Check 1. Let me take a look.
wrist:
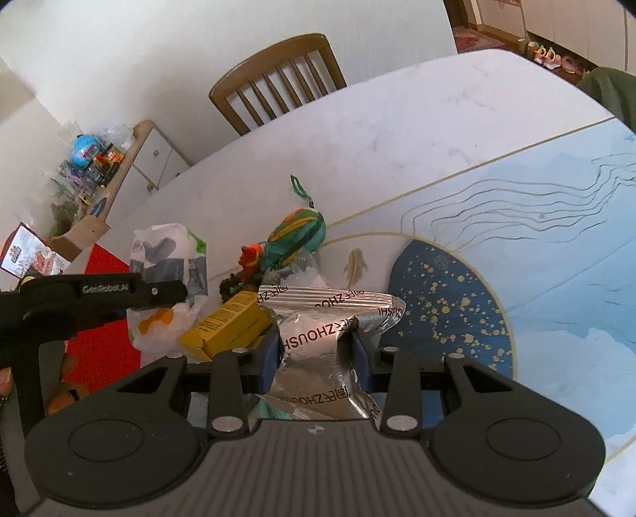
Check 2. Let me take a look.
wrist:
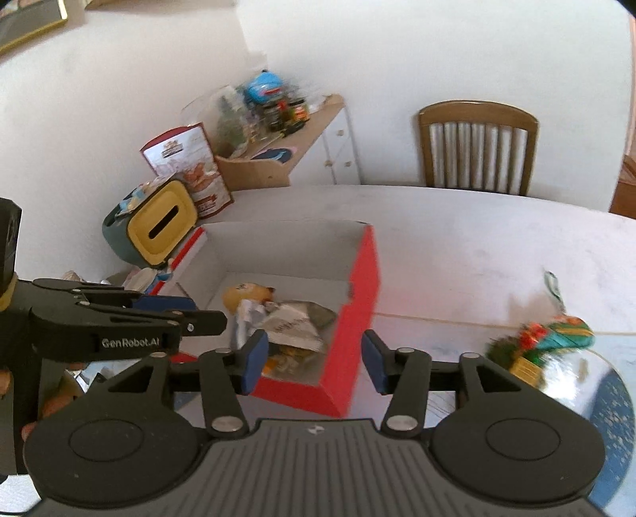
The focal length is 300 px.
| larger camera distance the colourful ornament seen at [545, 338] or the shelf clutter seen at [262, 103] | shelf clutter |
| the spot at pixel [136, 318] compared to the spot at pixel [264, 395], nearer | spot at pixel [136, 318] |
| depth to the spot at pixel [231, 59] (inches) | 36.4 |
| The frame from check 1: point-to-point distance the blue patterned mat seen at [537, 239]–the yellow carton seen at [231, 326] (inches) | 10.4 |
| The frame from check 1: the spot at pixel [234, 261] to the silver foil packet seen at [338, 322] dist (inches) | 9.2 |
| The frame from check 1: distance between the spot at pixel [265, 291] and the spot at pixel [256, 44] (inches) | 43.2 |
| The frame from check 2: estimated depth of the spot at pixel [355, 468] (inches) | 1.7 |
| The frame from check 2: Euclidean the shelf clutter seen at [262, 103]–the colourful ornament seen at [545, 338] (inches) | 44.3 |
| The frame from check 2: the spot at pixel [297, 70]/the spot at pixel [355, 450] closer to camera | spot at pixel [355, 450] |
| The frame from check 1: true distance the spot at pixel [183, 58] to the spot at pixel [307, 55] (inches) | 18.5 |
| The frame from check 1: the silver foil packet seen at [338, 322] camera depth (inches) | 5.2 |
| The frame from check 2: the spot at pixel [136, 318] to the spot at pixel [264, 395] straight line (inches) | 8.8 |
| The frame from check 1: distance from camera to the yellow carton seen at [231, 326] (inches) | 8.9 |
